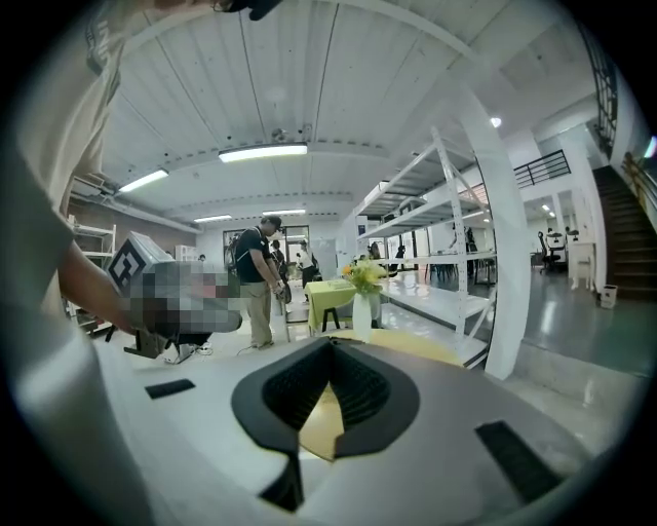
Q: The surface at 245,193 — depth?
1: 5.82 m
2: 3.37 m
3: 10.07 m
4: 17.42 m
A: 2
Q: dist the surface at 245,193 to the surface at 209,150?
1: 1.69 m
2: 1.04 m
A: 1
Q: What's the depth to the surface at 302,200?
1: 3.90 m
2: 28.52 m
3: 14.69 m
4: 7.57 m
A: 1
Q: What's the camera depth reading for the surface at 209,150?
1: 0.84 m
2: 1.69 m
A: 2
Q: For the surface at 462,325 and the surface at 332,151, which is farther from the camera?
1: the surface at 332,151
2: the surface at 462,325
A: 1
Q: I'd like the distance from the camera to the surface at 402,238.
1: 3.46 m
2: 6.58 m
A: 2
